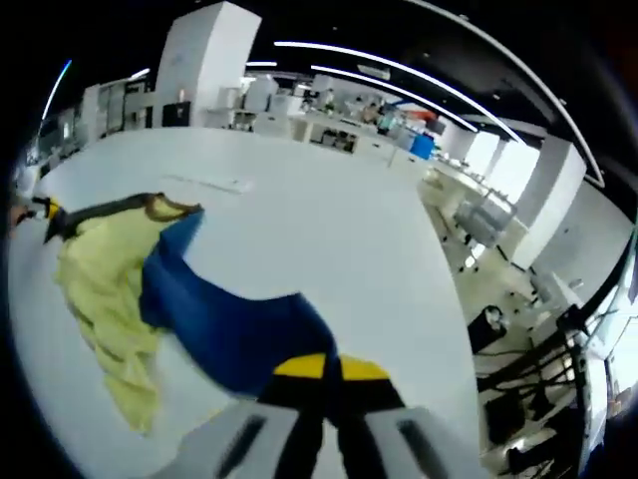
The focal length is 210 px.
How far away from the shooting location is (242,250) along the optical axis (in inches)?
10.99

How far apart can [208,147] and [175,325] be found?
2.270ft

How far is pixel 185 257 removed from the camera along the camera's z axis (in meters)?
0.238

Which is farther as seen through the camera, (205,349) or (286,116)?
(286,116)

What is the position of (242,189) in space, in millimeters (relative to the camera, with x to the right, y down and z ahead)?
(-185, -145, 409)

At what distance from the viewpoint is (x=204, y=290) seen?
0.199 meters

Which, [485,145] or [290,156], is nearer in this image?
[290,156]

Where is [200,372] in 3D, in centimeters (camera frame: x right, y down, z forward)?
(-11.9, 10.9, 14.7)

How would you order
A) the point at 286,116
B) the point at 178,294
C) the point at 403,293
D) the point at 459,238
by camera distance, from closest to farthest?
the point at 178,294, the point at 403,293, the point at 286,116, the point at 459,238

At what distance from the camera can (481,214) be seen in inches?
77.05

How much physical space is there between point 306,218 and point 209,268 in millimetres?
203

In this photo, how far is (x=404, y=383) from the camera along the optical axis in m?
0.192

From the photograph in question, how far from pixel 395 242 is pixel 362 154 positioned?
187.8 centimetres

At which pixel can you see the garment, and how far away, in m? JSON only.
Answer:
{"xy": [214, 325], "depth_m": 0.178}

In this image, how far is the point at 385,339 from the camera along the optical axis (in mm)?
232

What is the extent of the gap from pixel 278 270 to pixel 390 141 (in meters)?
2.487

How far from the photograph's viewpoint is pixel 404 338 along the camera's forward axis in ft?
0.785

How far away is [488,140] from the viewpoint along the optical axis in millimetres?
3783
